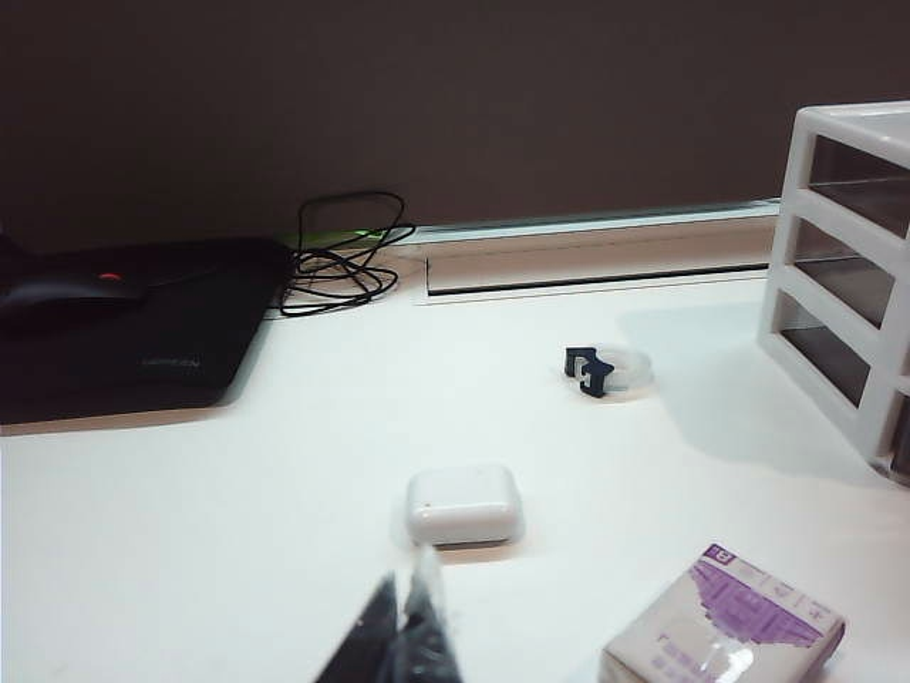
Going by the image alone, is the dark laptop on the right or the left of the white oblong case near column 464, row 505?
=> left
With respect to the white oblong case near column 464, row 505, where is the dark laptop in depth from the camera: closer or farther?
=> farther
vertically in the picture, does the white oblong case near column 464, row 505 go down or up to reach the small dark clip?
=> up
